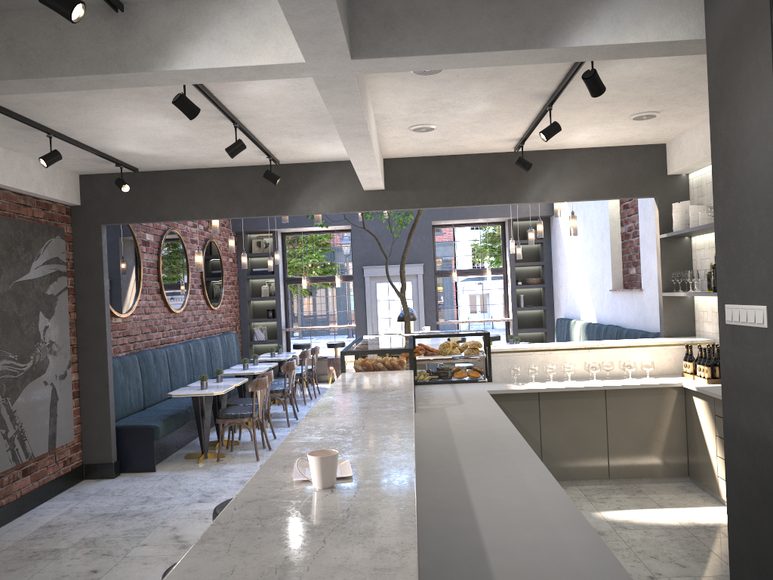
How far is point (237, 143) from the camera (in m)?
4.792
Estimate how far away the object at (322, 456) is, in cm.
200.0
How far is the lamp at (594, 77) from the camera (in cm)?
365.6
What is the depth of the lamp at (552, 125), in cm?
475.1
